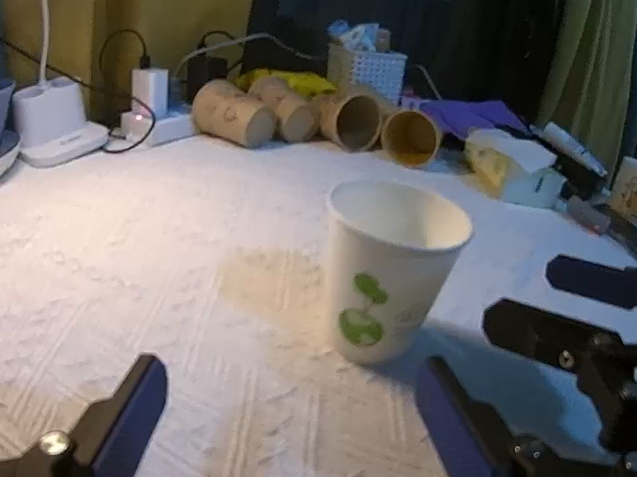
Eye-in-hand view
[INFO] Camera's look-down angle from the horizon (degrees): 31 deg
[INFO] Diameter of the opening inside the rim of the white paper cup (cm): 6.5 cm
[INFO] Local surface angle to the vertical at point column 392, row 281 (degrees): 7 deg
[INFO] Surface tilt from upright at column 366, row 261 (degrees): 8 deg
